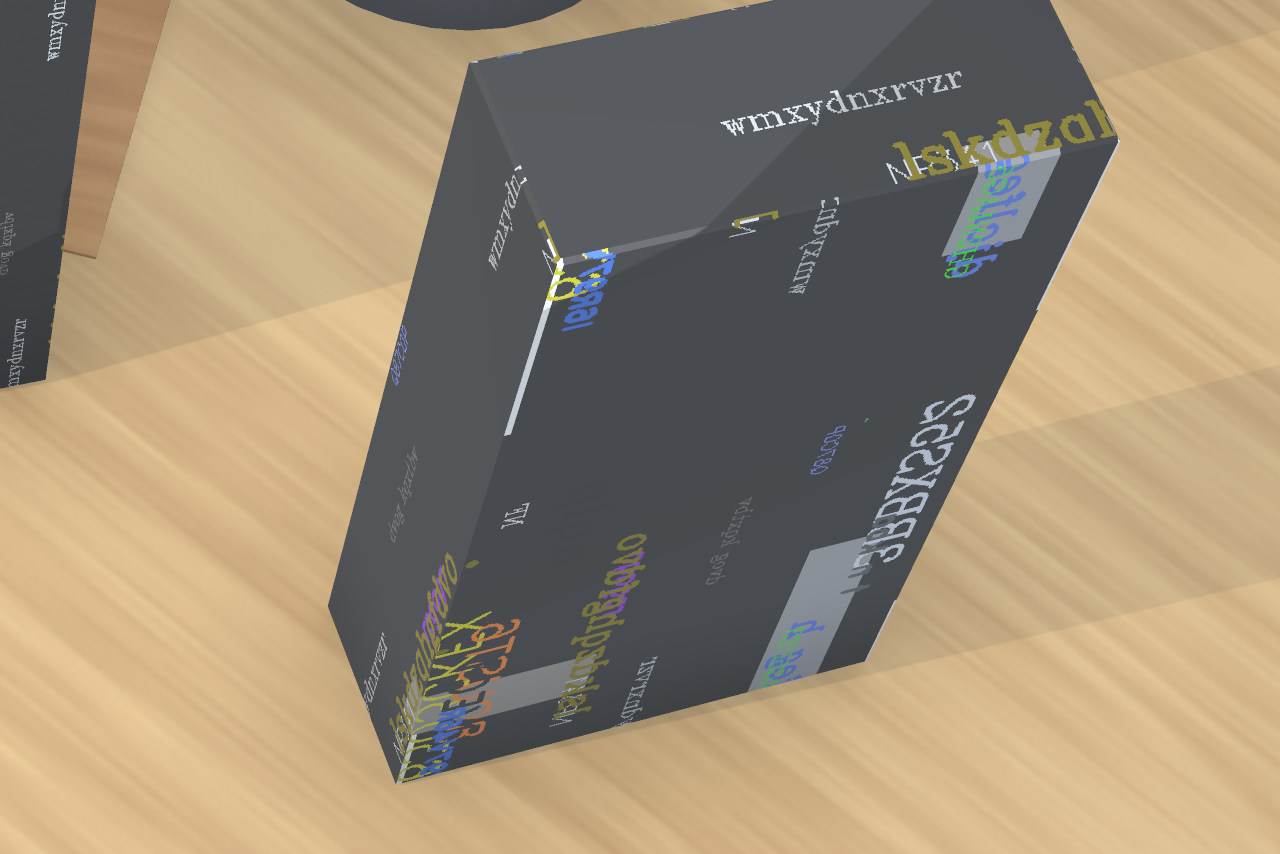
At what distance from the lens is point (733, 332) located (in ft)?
2.226

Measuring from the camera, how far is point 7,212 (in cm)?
75.8

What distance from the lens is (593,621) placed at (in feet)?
2.472

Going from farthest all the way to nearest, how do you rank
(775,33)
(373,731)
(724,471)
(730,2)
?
1. (730,2)
2. (373,731)
3. (724,471)
4. (775,33)

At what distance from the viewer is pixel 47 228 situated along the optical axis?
2.517 ft

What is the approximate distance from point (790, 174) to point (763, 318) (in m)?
0.032

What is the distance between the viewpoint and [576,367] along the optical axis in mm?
669

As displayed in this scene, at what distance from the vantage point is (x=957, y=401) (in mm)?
731

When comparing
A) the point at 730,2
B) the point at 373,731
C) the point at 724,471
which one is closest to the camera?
the point at 724,471

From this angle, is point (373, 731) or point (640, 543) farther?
point (373, 731)

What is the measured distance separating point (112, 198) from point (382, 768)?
0.130 m

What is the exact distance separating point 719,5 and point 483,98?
0.243 meters

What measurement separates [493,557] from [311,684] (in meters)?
0.087

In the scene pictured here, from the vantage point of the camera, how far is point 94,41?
85.5 centimetres

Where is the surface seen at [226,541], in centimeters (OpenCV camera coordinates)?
(-7.7, 2.1, 80.4)

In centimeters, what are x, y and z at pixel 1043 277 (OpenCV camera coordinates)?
(6.5, -2.4, 70.2)

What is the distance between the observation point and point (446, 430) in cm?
70.7

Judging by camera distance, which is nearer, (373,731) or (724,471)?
(724,471)

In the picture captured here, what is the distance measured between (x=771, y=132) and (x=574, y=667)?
0.143 m

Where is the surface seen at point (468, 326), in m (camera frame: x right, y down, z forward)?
(-0.027, -0.016, 0.684)

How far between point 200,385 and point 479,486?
136mm

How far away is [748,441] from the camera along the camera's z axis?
0.714m
